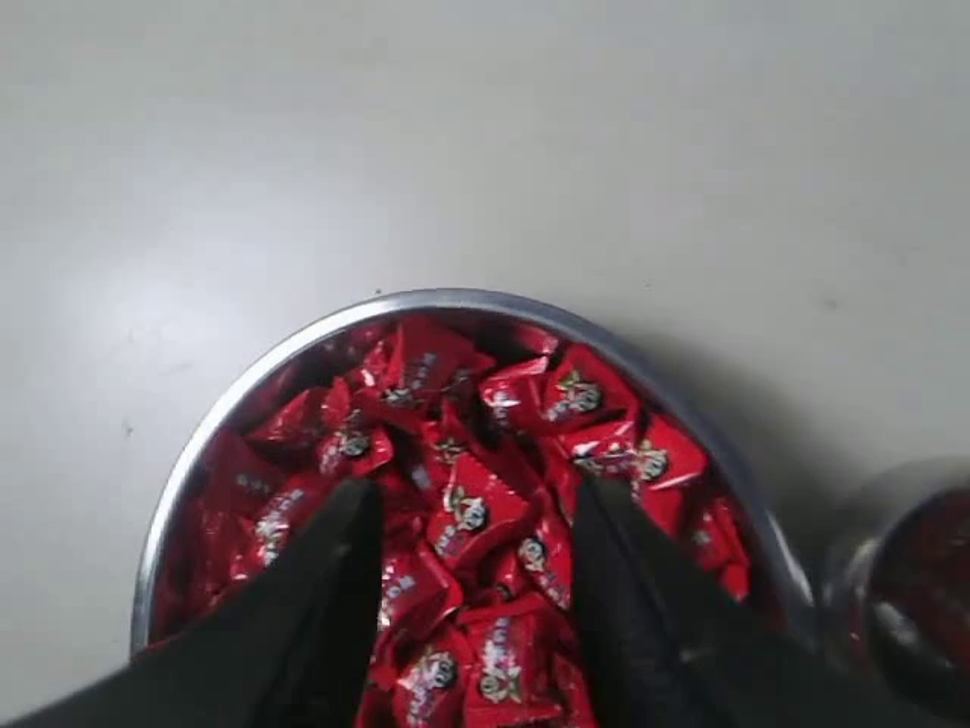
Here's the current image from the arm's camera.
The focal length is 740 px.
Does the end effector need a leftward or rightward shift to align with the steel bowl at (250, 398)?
Left.
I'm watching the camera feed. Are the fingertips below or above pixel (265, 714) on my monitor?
Above.
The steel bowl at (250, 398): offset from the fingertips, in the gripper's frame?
Left by 8.6 cm; down by 5.1 cm; forward by 15.7 cm.
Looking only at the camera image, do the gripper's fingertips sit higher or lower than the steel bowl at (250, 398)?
Lower.
